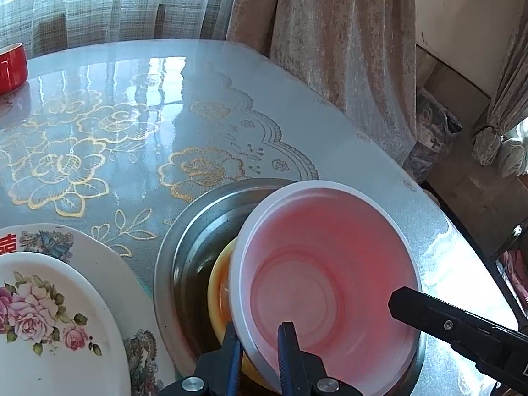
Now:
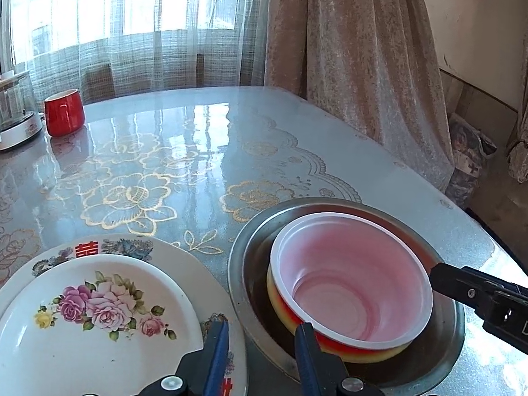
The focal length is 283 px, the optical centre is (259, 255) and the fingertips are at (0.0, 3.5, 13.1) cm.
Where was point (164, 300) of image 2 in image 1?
[85, 308]
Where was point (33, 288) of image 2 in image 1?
out of view
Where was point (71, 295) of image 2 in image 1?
out of view
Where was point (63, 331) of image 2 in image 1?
out of view
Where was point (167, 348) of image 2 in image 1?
[92, 365]
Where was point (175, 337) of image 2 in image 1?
[100, 352]
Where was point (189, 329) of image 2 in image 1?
[110, 343]
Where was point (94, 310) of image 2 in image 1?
[16, 318]
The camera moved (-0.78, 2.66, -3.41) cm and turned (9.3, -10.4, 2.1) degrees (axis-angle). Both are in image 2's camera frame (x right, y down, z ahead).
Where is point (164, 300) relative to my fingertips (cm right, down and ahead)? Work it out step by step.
Match in image 1: (85, 308)
Lens distortion: too large to triangulate
Depth by eye ≈ 17.9 cm
Right of the camera ≈ -6.3 cm
Down from the camera ≈ 3.0 cm
From the fingertips = (right, down, depth) − fingertips = (-6.3, 3.0, 17.9) − (0.0, 3.5, 13.1) = (-6.3, -0.5, 4.8) cm
Between the fingers? no
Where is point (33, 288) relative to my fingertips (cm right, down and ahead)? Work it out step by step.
Match in image 1: out of view, so can't triangulate
Depth by eye ≈ 16.0 cm
Right of the camera ≈ -16.9 cm
Down from the camera ≈ 2.5 cm
From the fingertips = (right, down, depth) − fingertips = (-16.9, 2.5, 16.0) − (0.0, 3.5, 13.1) = (-16.9, -1.0, 2.9) cm
Between the fingers? no
